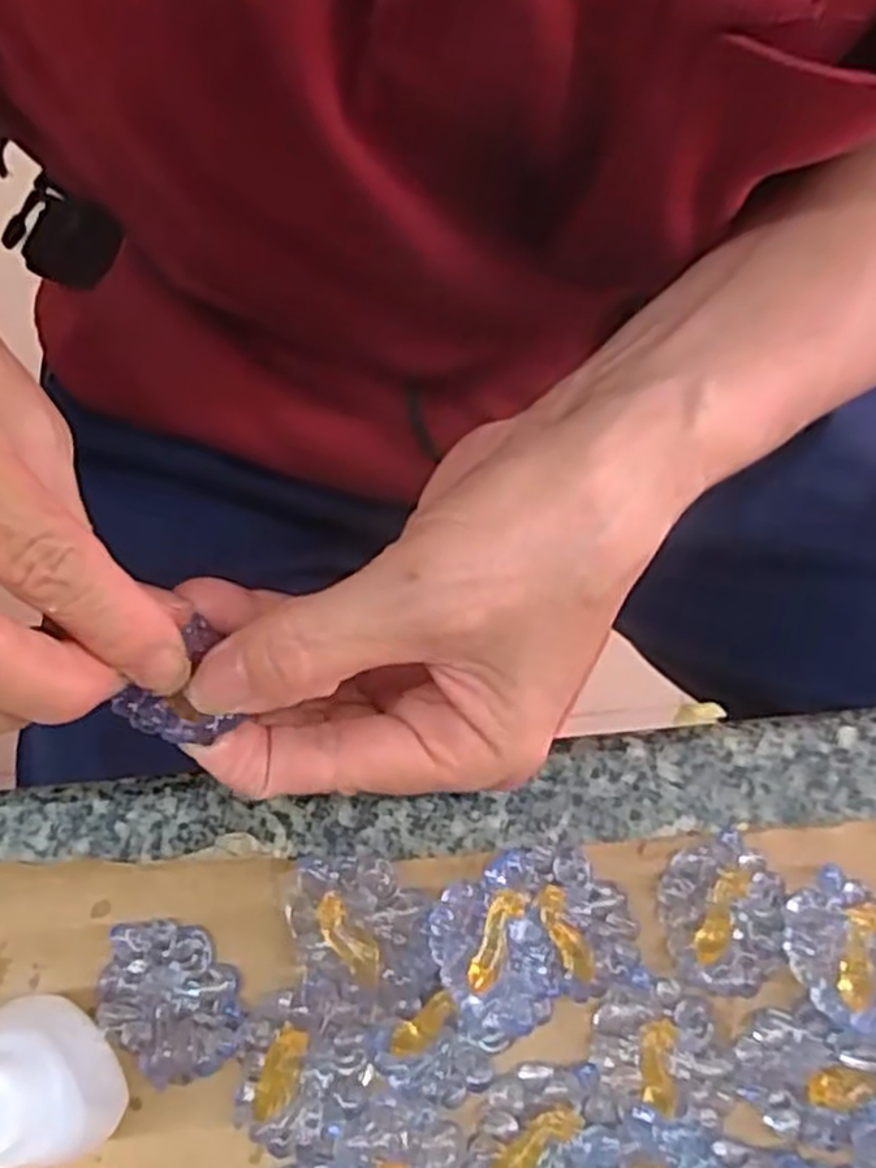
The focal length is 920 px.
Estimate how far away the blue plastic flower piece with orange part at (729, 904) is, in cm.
22.5
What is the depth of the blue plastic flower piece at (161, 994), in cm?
22.0
